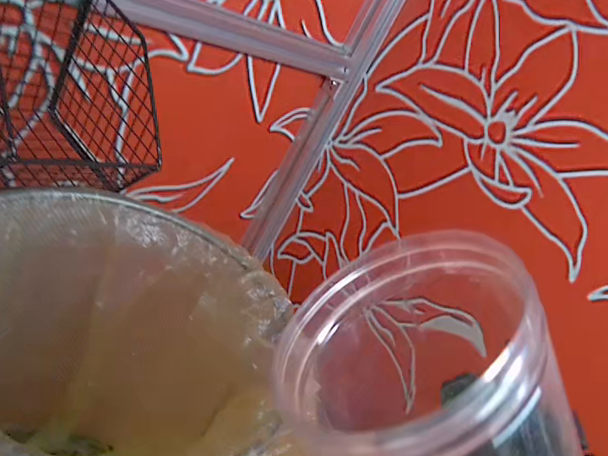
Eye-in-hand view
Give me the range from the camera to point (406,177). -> 81.0 cm
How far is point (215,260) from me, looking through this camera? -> 53.4 cm
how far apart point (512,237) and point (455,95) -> 19.4 cm
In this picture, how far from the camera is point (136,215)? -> 51.9 cm
